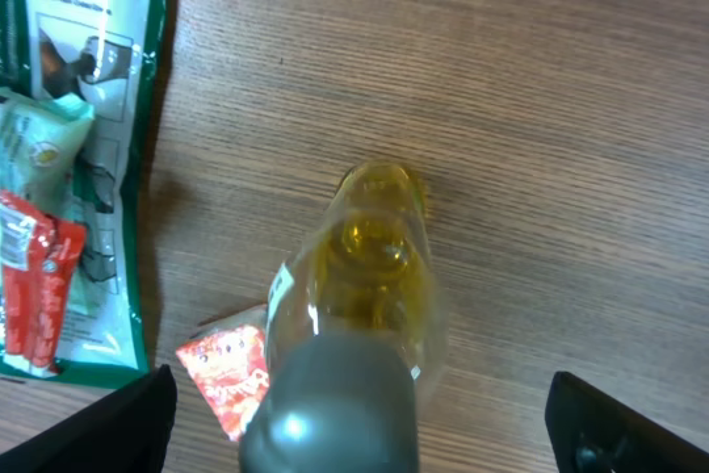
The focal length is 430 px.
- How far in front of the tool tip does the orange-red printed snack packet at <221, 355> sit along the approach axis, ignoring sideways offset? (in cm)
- About 10.8 centimetres, forward only.
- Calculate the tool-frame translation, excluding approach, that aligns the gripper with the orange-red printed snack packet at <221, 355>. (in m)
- Move 0.076 metres left and 0.082 metres down.
